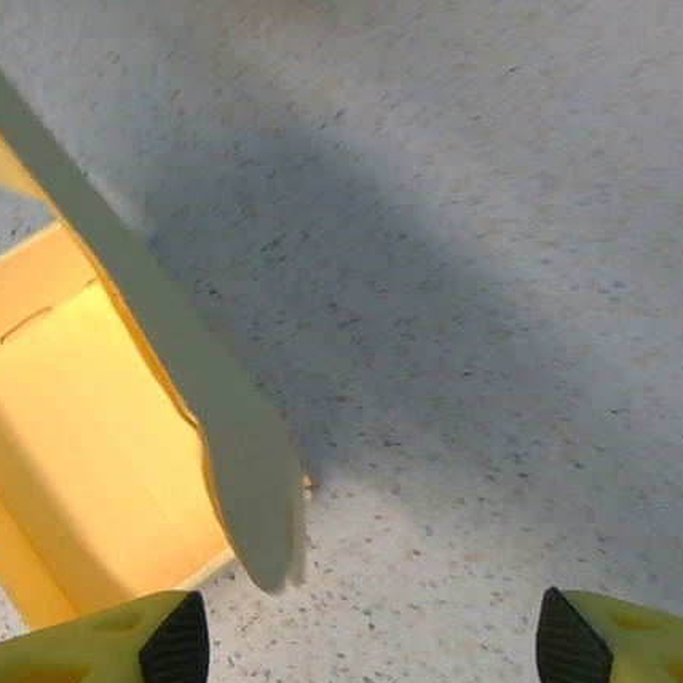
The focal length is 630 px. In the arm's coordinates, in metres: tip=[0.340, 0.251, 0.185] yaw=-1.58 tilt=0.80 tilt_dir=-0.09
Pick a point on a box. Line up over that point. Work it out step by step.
Box: pixel (104, 450)
Where the gripper would land: (339, 613)
Offset right in the picture ≈ -0.102 m
Offset up in the picture ≈ 0.066 m
Picture right, in the arm's axes = (cos(yaw), sin(yaw)) = (cos(-1.58), sin(-1.58)) = (-0.009, -1.000)
Picture up, in the arm's axes = (-sin(yaw), cos(yaw)) = (1.000, -0.009)
Move = offset right × picture right + offset up × picture up = -0.102 × (-0.009, -1.000) + 0.066 × (1.000, -0.009) = (0.067, 0.101) m
Target = tip + move = (0.340, 0.251) + (0.067, 0.101) = (0.407, 0.352) m
Length of the move = √(0.067² + 0.101²) = 0.121 m
Lined up already (within 0.02 m)? 0.121 ≥ 0.02, so no
